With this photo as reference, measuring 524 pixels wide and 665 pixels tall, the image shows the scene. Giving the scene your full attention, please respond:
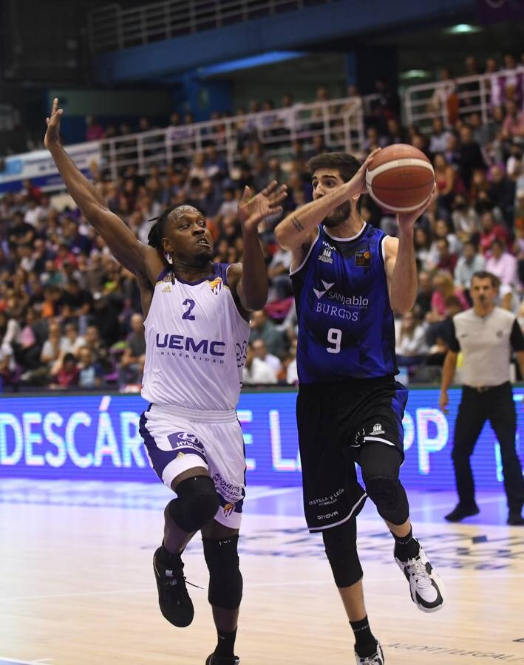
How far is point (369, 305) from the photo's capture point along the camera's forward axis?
5.78 m

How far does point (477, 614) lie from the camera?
704 centimetres

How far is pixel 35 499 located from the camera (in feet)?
46.6

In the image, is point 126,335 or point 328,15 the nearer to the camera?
point 126,335

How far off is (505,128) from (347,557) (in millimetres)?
13465

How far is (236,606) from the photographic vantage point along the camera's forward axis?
5770 millimetres

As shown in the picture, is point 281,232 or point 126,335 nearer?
point 281,232

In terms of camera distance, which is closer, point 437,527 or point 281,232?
point 281,232

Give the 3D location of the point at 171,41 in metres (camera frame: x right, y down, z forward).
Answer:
(-2.08, -6.70, 28.77)

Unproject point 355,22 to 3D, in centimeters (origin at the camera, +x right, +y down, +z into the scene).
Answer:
(184, -611, 2462)

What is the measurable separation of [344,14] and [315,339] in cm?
2005

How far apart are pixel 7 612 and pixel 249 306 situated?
124 inches

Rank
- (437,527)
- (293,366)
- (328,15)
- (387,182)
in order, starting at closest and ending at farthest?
(387,182) < (437,527) < (293,366) < (328,15)

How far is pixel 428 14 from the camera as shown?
76.6ft

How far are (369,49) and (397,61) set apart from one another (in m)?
1.16

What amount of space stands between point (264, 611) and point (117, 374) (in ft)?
34.5

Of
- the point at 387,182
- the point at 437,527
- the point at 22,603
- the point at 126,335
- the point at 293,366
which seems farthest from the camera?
the point at 126,335

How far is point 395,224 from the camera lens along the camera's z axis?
1748 centimetres

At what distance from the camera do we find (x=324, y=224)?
19.4ft

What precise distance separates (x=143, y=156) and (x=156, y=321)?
2278 cm

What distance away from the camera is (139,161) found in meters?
26.2

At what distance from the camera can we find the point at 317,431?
229 inches

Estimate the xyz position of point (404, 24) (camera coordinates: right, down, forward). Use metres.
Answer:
(2.78, -5.99, 24.31)
